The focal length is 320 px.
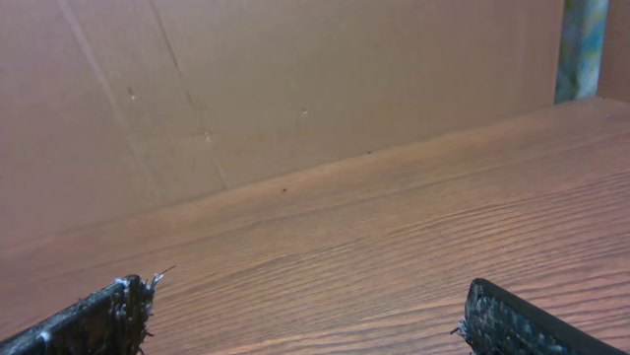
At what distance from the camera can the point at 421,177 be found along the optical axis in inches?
19.57

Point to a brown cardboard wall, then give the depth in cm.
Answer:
[246, 89], 57.6 cm

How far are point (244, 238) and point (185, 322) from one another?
14.7 cm

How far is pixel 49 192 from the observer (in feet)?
2.10

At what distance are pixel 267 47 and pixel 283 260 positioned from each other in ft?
1.18

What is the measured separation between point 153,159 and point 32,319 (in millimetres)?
304

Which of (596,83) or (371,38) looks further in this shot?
(596,83)

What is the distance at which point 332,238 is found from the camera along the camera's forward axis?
420mm

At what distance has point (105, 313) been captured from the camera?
0.08 meters

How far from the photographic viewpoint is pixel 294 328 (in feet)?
1.01

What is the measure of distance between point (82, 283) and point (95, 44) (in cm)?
38.8

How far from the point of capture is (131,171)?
62.8cm

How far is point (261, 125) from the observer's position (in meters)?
0.60

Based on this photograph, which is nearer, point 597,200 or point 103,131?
point 597,200

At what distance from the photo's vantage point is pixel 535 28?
55.1cm

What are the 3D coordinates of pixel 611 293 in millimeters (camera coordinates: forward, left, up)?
(259, -243, -96)

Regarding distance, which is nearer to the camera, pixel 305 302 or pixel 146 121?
pixel 305 302

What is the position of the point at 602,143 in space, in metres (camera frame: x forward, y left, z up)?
(0.453, -0.414, 0.046)
